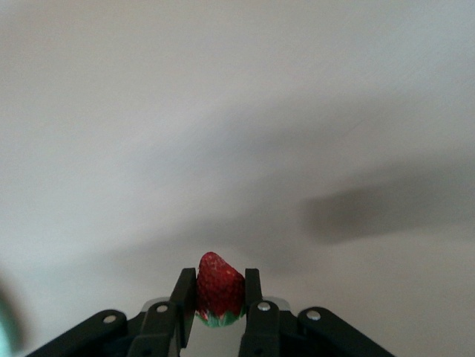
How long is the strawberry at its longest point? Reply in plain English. Looks like 3.4 centimetres.
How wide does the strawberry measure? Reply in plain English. I'd put it at 2.3 centimetres.
